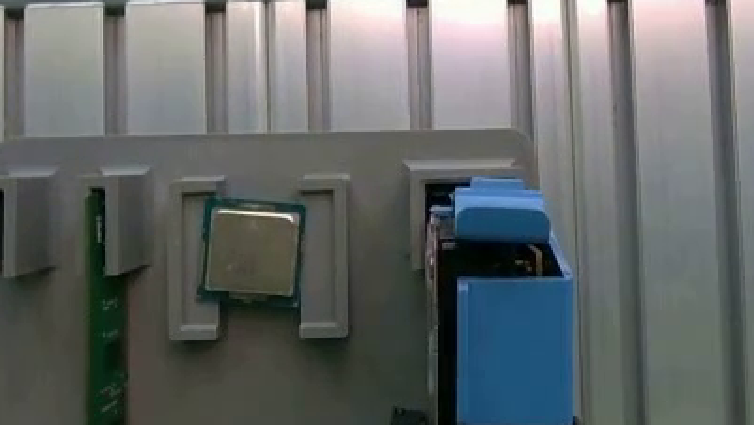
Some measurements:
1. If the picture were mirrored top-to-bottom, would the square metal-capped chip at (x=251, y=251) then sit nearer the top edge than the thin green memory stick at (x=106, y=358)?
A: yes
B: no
B
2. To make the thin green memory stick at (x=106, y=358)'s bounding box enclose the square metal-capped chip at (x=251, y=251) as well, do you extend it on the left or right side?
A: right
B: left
A
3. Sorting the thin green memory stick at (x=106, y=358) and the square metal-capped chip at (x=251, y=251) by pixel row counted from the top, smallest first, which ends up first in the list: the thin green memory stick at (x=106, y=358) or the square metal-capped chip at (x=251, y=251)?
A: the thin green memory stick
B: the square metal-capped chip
B
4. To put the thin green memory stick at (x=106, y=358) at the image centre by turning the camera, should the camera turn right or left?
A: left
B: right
A
